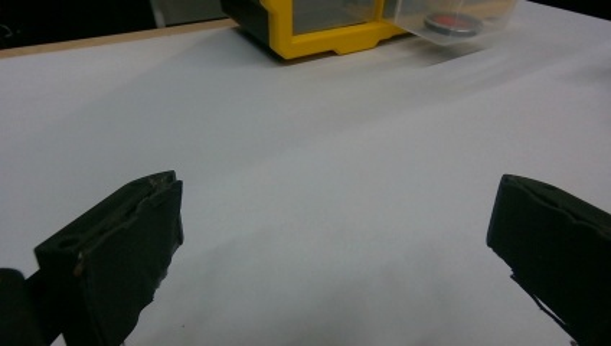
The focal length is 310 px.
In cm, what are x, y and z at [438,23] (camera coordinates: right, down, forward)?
(13.1, -14.8, 30.7)

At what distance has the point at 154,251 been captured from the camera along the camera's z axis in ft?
0.24

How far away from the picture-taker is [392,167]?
8.22 inches

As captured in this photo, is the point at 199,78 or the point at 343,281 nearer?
the point at 343,281

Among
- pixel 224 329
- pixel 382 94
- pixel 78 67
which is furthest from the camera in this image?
pixel 78 67

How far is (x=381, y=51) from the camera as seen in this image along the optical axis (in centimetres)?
36.0

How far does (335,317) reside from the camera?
0.14 meters

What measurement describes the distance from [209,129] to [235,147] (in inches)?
1.26

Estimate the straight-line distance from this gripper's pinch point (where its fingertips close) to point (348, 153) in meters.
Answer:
0.11

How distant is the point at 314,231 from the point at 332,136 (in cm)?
8.9

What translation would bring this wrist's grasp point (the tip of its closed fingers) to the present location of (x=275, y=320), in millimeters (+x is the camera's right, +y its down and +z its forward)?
(-22, 56, 20)

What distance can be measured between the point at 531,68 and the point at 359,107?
0.22m

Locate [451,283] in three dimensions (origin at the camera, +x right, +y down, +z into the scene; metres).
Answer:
(0.070, 0.053, 0.149)

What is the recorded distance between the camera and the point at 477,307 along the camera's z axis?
0.460 ft

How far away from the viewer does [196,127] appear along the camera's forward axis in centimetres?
23.6

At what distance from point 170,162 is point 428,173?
6.71 inches

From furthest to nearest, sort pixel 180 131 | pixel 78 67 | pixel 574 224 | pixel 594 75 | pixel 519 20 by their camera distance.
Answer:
pixel 519 20, pixel 594 75, pixel 78 67, pixel 180 131, pixel 574 224

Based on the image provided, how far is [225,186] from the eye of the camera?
0.19 metres

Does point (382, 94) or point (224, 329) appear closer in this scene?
point (224, 329)

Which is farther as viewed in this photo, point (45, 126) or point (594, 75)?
point (594, 75)

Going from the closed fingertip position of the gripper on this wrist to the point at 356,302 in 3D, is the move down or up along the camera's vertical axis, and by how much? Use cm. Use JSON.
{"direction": "down", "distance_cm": 5.1}

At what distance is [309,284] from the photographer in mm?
146

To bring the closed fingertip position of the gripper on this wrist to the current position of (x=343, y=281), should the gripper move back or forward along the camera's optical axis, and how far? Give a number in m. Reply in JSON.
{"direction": "forward", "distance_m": 0.034}

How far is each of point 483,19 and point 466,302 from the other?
1.028ft

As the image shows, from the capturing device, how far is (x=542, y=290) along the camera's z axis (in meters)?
0.07

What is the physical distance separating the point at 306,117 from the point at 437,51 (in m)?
0.22

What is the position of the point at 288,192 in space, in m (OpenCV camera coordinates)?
(-0.010, 0.012, 0.189)
